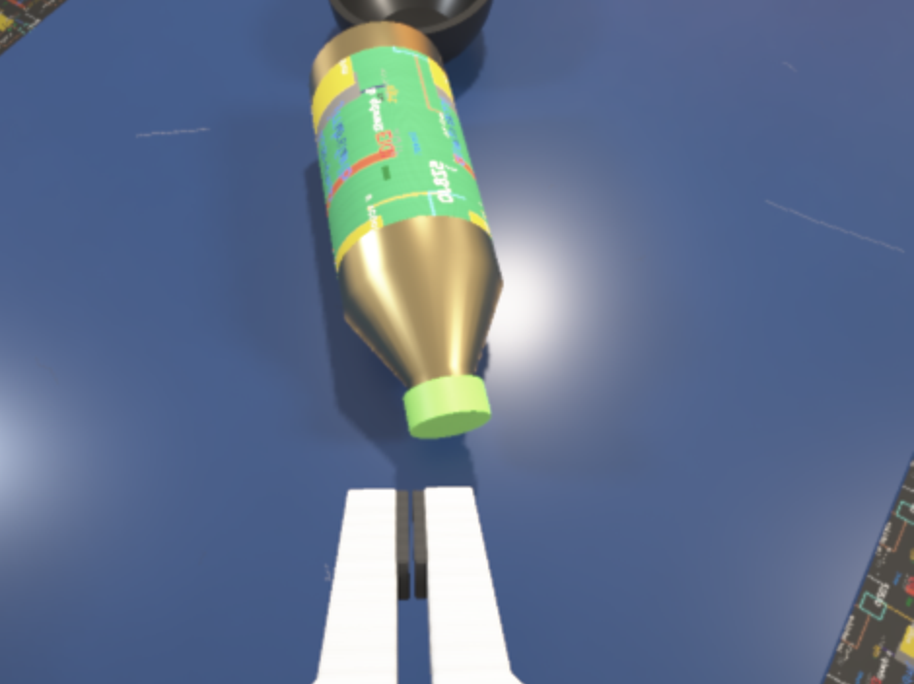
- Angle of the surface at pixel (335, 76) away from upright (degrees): 56
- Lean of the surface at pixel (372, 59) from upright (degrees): 87
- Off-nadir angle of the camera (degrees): 24
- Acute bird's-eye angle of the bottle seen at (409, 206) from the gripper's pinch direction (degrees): 81
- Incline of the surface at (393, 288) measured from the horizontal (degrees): 37
